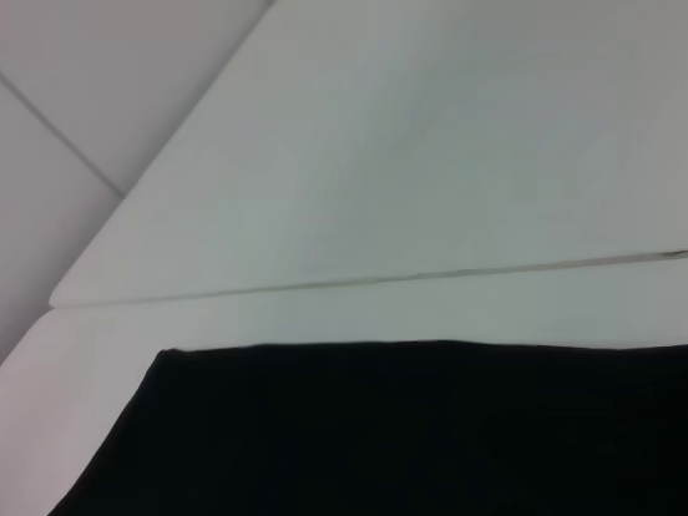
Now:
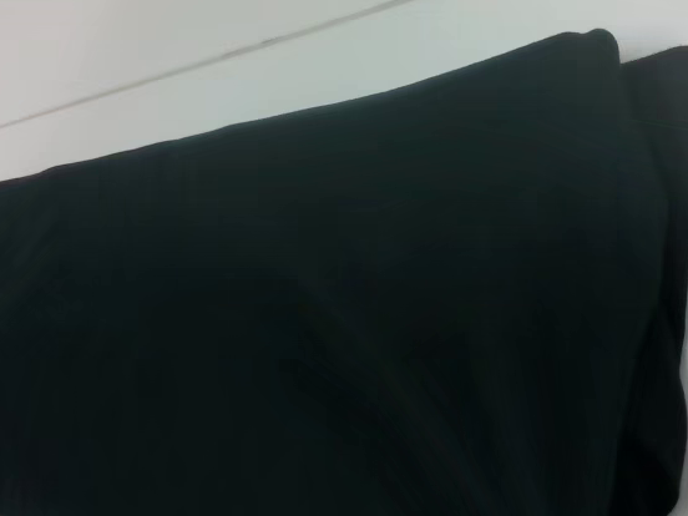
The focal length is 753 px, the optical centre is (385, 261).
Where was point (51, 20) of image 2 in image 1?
[271, 196]
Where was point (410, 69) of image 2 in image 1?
[656, 337]
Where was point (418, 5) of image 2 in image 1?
[661, 267]
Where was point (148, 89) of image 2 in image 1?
[368, 291]
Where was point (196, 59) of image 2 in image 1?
[417, 270]
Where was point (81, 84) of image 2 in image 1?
[300, 269]
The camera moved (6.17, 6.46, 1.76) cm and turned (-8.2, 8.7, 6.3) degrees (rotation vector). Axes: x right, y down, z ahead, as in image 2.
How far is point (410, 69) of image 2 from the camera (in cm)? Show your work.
Match in image 1: (656, 337)
Lens distortion: small
Without the rotation = (656, 337) rotated by (8.2, -8.7, -6.3) degrees = (533, 205)
Shift in y = 205 - 69 = 136 px
Pixels from centre = 205 - 261 = -56 px
Depth = (focal length * move down - pixels from centre * move ahead) / shift = (753 * 6.46 - (-56) * 1.76) / 136 = (4864.38 - (-98.56)) / 136 = 4962.94 / 136 = 36.5 cm
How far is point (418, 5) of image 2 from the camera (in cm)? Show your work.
Match in image 1: (661, 267)
Lens distortion: small
Without the rotation = (661, 267) rotated by (8.2, -8.7, -6.3) degrees = (533, 137)
Shift in y = 137 - 5 = 132 px
Pixels from centre = 137 - 261 = -124 px
Depth = (focal length * move down - pixels from centre * move ahead) / shift = (753 * 6.46 - (-124) * 1.76) / 132 = (4864.38 - (-218.24)) / 132 = 5082.62 / 132 = 38.5 cm
